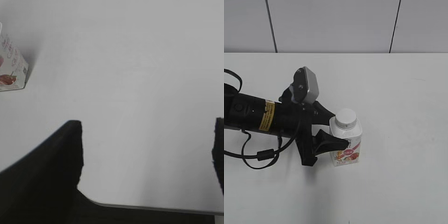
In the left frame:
Is the bottle at pixel (0,66) leftward or rightward of the gripper?
A. right
B. left
B
What is the depth gap between the gripper fingertips and the bottle at pixel (0,66), along the approach direction only?
A. 17.4 centimetres
B. 26.4 centimetres
B
